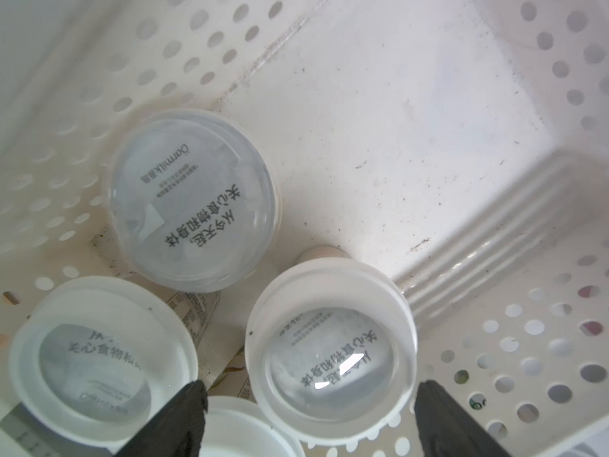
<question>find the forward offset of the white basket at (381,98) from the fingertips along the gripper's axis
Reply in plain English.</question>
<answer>The forward offset of the white basket at (381,98) from the gripper's fingertips along the gripper's axis is 10.8cm.</answer>
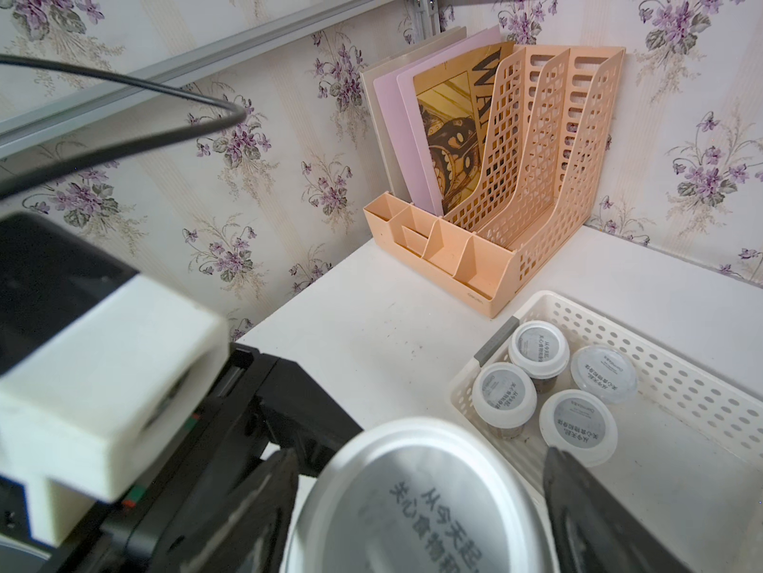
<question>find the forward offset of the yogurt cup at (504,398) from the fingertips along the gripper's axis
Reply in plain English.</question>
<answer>The forward offset of the yogurt cup at (504,398) from the gripper's fingertips along the gripper's axis is 21.3cm.</answer>
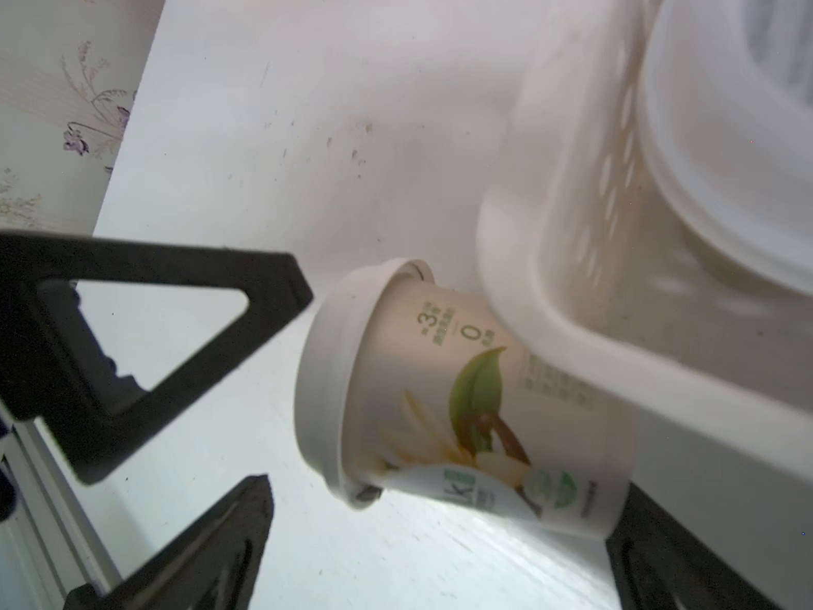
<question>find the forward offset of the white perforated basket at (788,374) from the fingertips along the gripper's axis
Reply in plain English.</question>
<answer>The forward offset of the white perforated basket at (788,374) from the gripper's fingertips along the gripper's axis is 1.5cm.</answer>
